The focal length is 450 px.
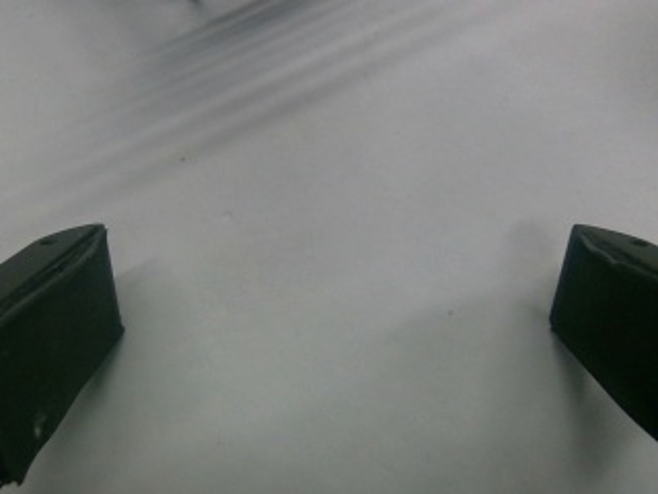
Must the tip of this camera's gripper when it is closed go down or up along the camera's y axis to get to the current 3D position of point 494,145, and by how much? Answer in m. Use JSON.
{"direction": "up", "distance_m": 0.029}

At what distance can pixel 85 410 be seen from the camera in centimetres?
8.9

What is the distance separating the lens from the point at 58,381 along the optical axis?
0.066 m

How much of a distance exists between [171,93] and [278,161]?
0.120 feet

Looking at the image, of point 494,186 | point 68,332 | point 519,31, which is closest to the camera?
point 68,332

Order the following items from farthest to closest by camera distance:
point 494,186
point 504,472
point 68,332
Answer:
point 494,186 > point 504,472 > point 68,332

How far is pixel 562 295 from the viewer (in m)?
0.087

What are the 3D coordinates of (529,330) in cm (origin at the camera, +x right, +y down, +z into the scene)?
(4.4, 1.8, 10.1)

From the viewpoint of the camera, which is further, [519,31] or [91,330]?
[519,31]

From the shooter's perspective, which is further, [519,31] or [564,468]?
[519,31]

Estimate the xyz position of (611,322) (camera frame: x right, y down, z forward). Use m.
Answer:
(0.047, 0.013, 0.077)

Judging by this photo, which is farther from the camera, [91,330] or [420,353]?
[420,353]

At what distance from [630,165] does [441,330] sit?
0.069 meters

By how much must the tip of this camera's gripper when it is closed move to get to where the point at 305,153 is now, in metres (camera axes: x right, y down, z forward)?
(-0.010, -0.026, 0.003)

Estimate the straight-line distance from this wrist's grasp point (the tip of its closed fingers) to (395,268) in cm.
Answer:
1.4

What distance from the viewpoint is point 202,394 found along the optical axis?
92 mm

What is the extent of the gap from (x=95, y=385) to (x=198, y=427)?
0.024 m

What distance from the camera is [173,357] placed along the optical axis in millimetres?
94

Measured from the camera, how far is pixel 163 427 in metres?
0.089

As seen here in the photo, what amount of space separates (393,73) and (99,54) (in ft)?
0.275

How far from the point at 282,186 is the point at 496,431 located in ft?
0.237

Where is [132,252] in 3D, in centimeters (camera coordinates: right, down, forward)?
(-4.6, 0.1, 10.2)

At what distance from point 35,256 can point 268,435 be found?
0.179 ft

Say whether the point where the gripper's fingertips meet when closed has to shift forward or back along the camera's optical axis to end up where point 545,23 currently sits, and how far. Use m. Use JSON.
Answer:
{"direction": "forward", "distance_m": 0.025}

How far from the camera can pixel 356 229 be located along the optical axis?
108mm

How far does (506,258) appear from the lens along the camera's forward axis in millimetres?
107

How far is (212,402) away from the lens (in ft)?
0.300
